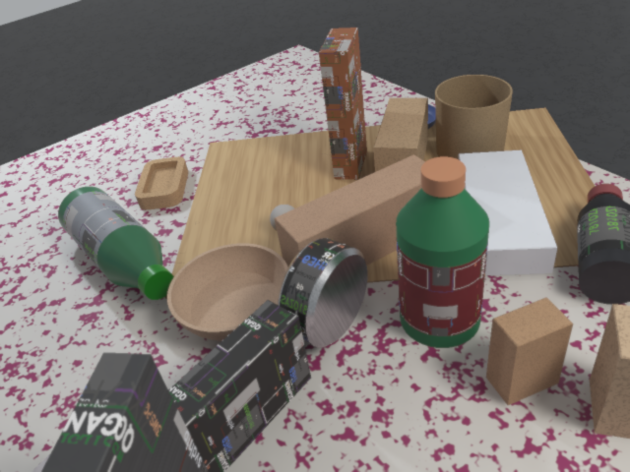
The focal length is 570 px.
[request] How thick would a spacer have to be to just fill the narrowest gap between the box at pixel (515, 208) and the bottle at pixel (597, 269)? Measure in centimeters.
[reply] 2 cm.
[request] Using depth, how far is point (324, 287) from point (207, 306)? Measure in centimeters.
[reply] 14 cm.
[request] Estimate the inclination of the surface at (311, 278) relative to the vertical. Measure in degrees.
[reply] 61 degrees.
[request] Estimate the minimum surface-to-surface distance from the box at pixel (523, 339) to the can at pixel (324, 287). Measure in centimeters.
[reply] 12 cm.
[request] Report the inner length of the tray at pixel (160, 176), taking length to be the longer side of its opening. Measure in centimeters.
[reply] 6 cm.
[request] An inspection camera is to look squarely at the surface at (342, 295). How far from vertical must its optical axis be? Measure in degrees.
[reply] 90 degrees.
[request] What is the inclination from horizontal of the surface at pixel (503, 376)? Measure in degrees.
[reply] 90 degrees.
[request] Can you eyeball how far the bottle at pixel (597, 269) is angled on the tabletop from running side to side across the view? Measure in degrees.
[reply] 72 degrees.
